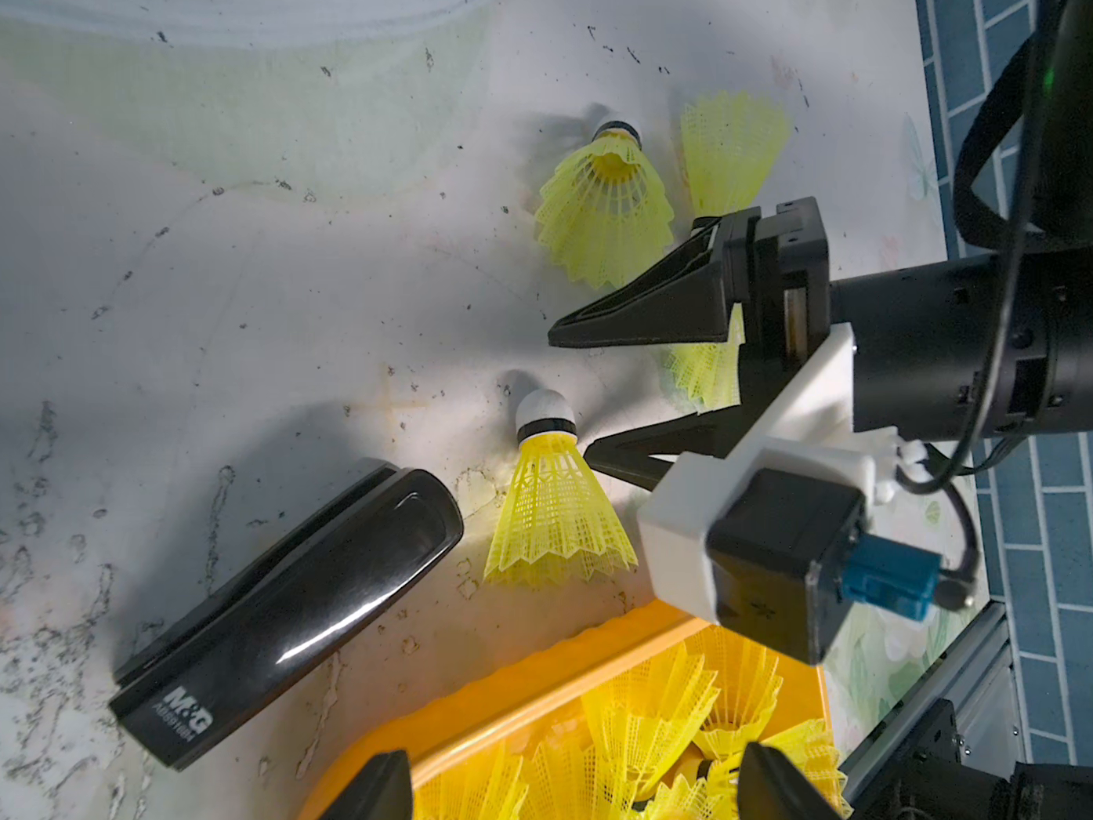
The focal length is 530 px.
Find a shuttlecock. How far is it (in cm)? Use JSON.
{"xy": [603, 215], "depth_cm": 26.2}
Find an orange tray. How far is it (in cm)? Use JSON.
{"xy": [520, 705], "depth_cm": 16.5}
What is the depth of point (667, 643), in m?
0.199
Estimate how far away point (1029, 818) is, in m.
0.366
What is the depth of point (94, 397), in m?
0.156
